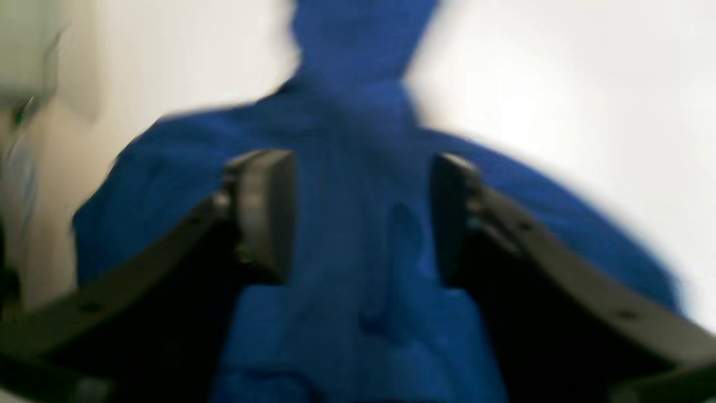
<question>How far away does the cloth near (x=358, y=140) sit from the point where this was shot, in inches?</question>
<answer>9.5 in</answer>
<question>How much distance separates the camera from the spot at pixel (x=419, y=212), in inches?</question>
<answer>8.7 in</answer>
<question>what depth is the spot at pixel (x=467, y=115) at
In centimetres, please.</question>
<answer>20.4 cm</answer>
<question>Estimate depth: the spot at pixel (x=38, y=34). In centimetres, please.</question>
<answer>46.5 cm</answer>
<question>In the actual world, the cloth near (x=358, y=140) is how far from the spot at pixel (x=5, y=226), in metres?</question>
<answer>0.781 m</answer>
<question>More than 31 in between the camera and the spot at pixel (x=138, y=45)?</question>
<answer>No</answer>
